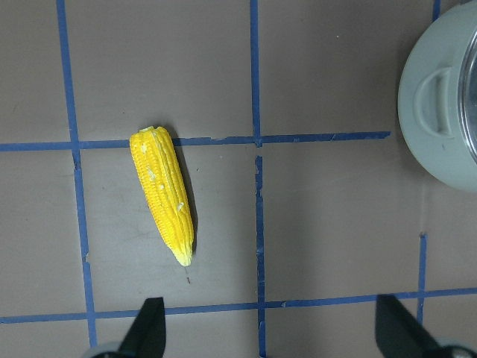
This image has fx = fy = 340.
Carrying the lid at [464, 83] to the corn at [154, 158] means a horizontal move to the left in the frame.
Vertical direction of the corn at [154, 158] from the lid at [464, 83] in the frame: down
